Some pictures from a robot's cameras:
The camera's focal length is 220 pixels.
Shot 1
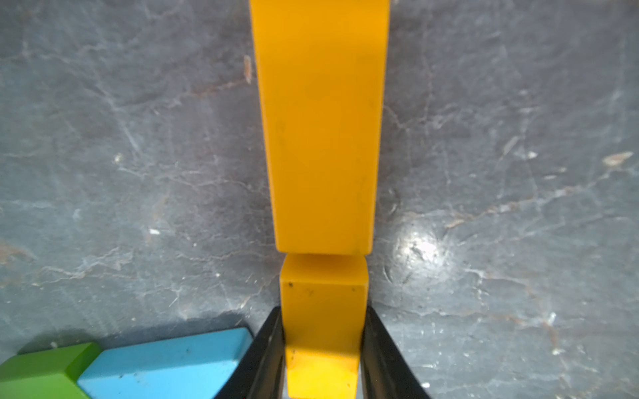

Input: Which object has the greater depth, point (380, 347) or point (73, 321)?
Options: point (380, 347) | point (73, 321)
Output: point (73, 321)
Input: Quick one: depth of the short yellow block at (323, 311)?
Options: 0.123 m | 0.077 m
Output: 0.077 m
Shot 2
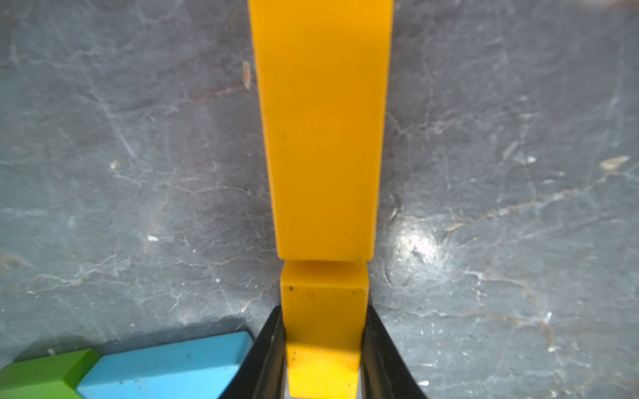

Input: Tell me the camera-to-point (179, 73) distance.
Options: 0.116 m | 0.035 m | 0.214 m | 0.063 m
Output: 0.063 m
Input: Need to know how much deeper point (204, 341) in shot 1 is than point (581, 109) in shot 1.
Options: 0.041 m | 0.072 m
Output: 0.041 m
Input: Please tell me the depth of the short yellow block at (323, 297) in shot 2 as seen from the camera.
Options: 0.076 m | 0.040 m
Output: 0.076 m
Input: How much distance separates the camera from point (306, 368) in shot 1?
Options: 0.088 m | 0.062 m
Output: 0.088 m
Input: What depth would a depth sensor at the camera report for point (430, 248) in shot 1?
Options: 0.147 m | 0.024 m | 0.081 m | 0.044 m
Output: 0.081 m
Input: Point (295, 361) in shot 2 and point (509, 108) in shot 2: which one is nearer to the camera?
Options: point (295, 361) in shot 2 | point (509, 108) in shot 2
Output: point (509, 108) in shot 2
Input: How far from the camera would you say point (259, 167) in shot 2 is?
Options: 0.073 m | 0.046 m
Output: 0.073 m
